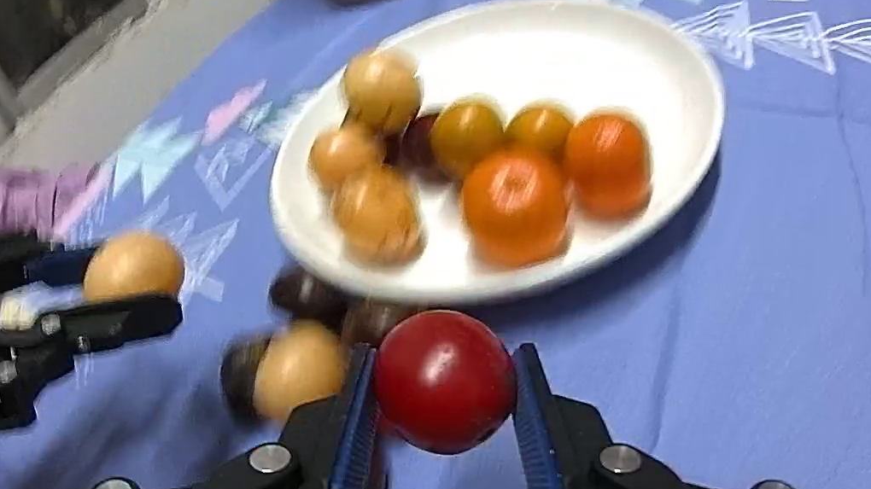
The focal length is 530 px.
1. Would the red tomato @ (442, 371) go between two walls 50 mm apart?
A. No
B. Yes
B
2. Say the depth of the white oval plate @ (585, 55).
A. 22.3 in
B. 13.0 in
B
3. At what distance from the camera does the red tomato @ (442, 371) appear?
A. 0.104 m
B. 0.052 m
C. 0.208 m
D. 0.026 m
A
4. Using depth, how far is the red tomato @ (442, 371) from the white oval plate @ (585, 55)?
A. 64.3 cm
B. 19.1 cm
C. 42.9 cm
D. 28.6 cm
D
